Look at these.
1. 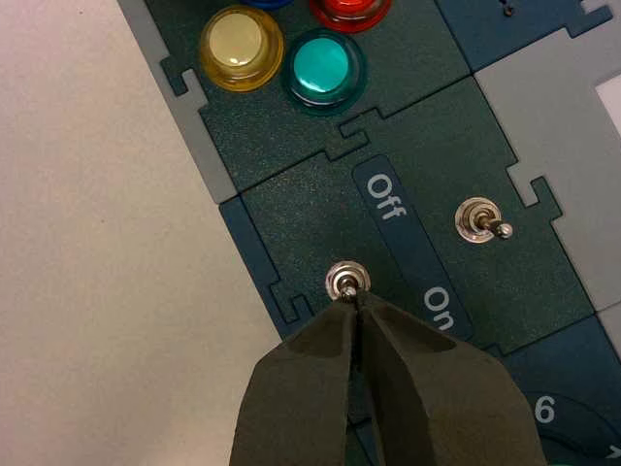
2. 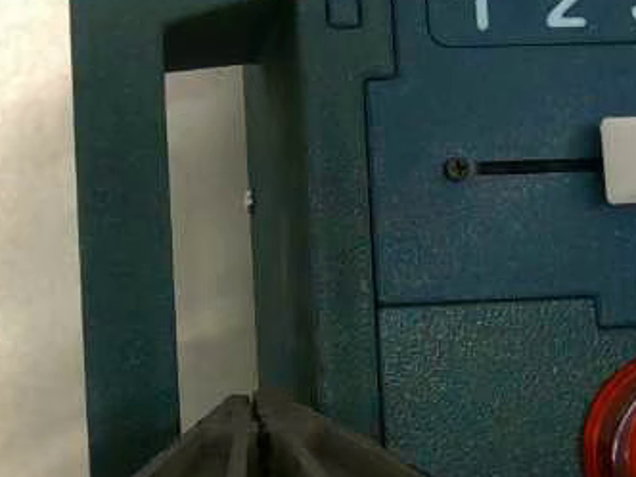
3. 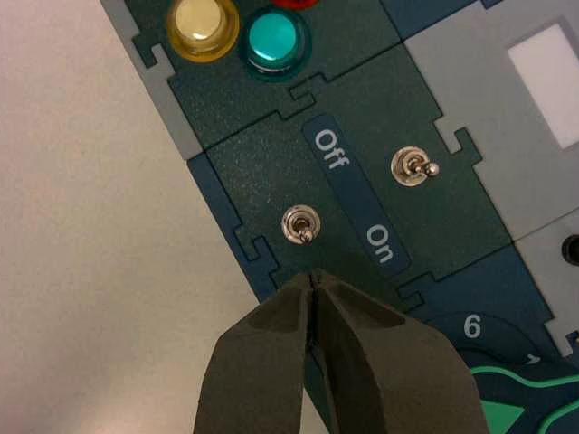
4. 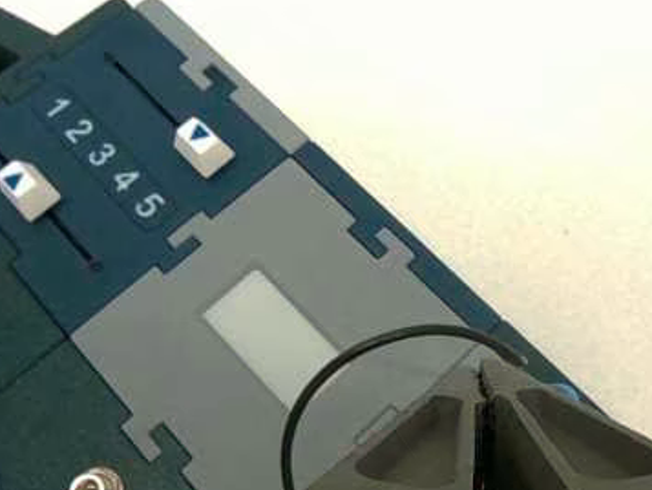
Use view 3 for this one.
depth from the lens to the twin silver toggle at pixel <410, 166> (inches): 6
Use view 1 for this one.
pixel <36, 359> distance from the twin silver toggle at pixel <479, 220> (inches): 7
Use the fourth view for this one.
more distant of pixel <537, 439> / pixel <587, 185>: pixel <587, 185>
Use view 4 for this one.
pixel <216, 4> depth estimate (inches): 17
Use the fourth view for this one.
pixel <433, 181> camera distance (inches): 15
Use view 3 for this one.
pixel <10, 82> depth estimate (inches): 7
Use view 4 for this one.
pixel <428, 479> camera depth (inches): 3
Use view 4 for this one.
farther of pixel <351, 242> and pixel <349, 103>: pixel <349, 103>
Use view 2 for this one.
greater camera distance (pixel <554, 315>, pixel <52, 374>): pixel <52, 374>
